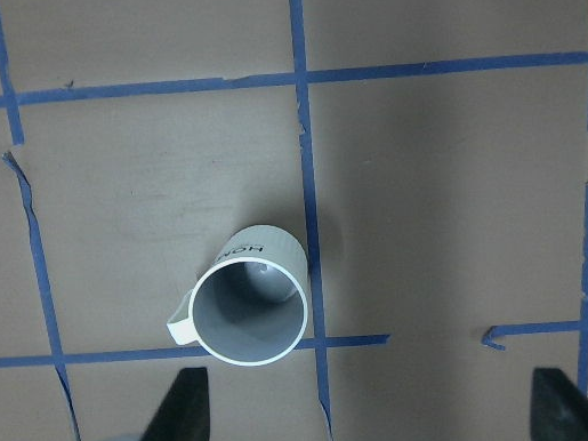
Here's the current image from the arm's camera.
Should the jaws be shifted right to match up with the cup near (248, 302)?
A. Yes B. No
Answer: B. No
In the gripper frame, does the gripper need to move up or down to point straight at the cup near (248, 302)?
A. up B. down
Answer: B. down
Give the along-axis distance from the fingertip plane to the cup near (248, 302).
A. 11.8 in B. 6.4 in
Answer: A. 11.8 in
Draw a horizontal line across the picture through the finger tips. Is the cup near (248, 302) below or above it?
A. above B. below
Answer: A. above
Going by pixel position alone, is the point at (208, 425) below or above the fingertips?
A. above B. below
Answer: B. below
